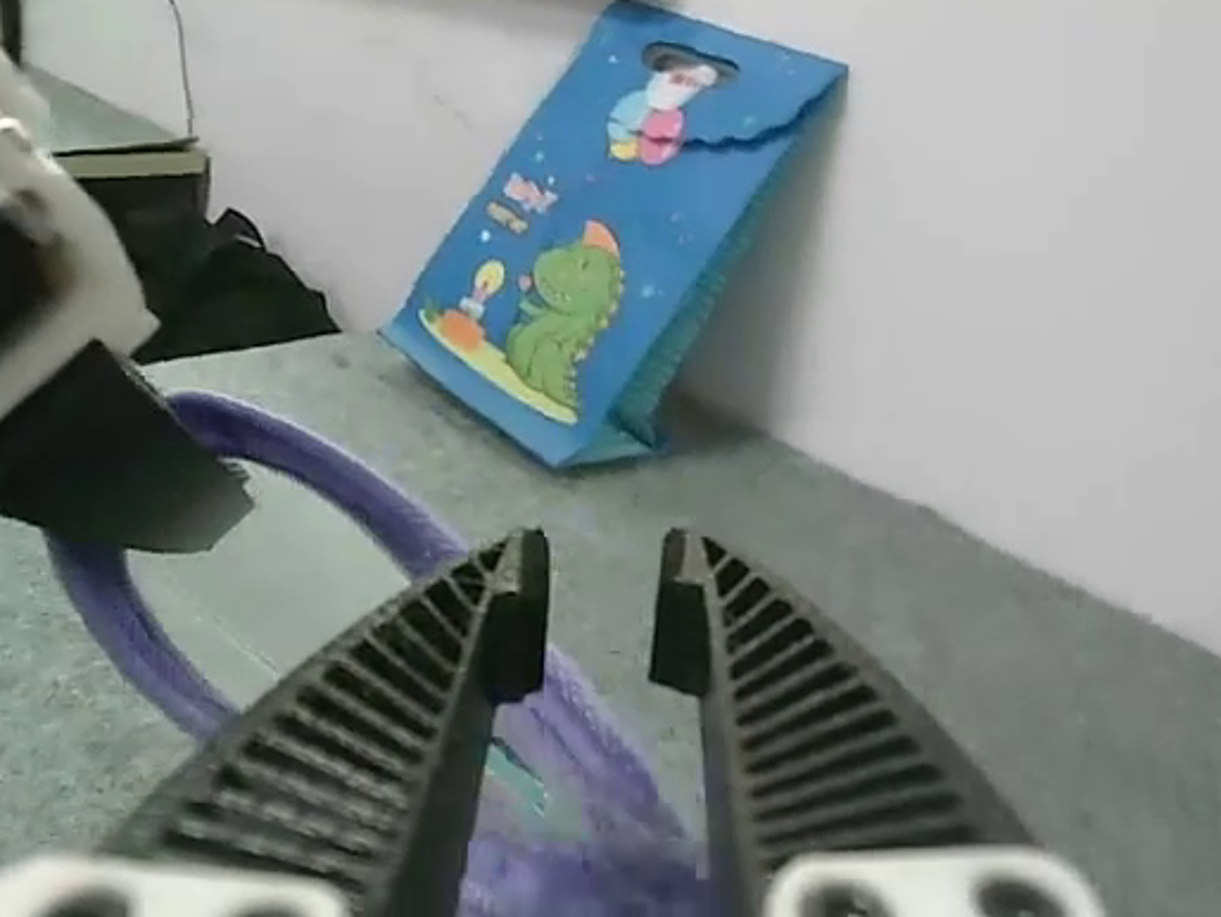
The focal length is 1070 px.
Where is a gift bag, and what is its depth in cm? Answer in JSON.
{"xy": [621, 229], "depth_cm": 60.2}
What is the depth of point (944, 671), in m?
0.440
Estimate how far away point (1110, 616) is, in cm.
49.3
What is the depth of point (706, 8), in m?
0.634
